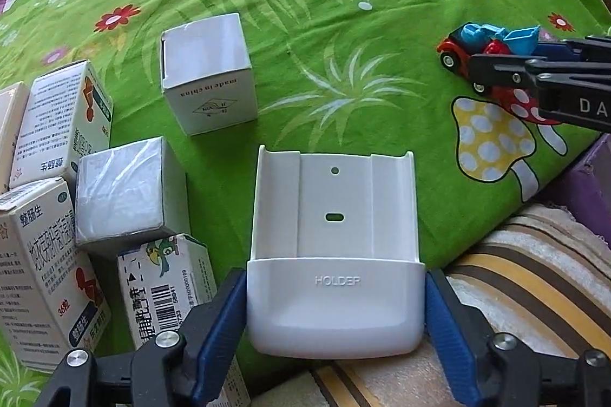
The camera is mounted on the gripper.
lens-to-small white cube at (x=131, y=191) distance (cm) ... 11.3
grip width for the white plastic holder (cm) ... 6.3
